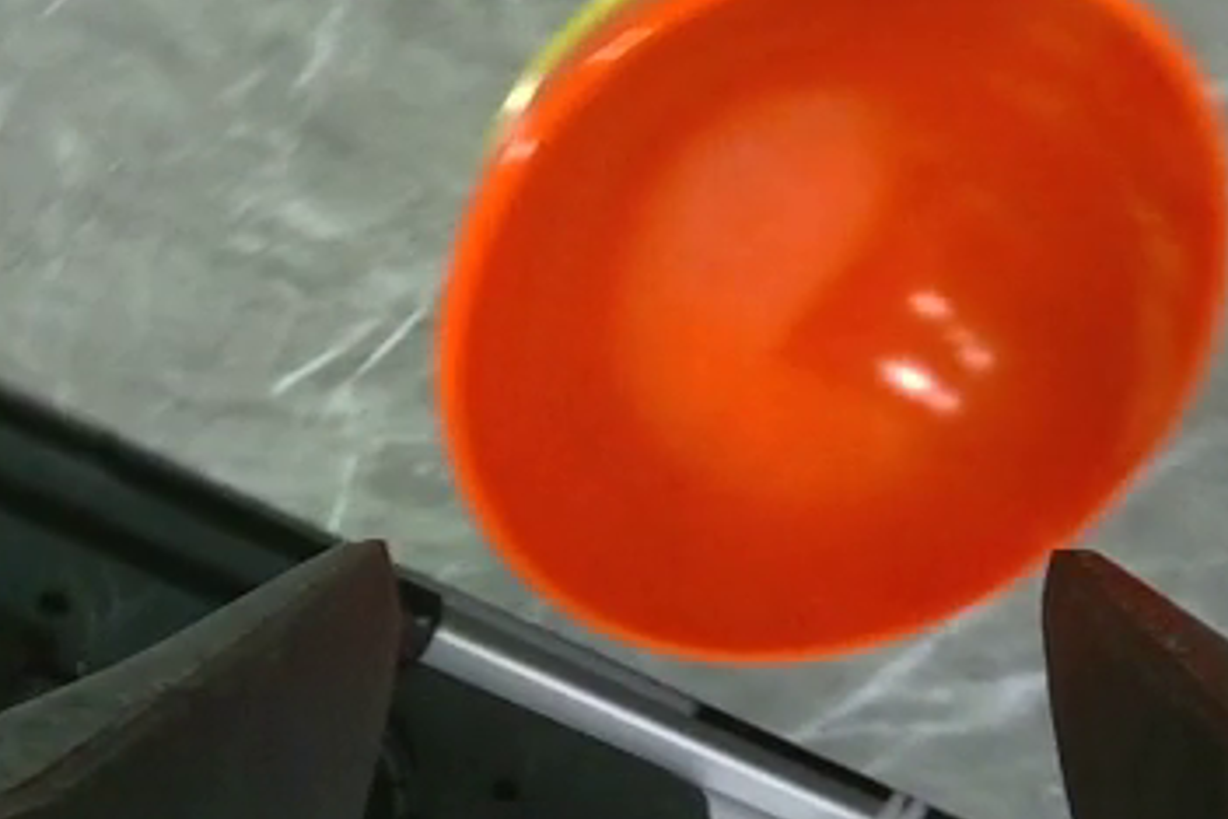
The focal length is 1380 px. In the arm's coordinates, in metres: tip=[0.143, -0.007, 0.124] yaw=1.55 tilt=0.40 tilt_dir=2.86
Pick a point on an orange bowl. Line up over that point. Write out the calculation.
Orange bowl: at (841, 271)
Spot straight below the gripper: (684, 336)
Offset right in the image: about 0.024 m
Offset up in the image: about 0.007 m
Image right, in the arm's axes = (cos(yaw), sin(yaw)) = (cos(1.55), sin(1.55)) = (0.021, 1.000)
Image up, in the arm's axes = (-sin(yaw), cos(yaw)) = (-1.000, 0.021)
Move = offset right * image right + offset up * image up = 0.024 * (0.021, 1.000) + 0.007 * (-1.000, 0.021) = (-0.006, 0.024) m
New position = tip + move = (0.143, -0.007) + (-0.006, 0.024) = (0.137, 0.017) m
Length of the move = sqrt((-0.006)^2 + 0.024^2) = 0.025 m
Already lined up (within 0.02 m)? 0.025 >= 0.02, so no
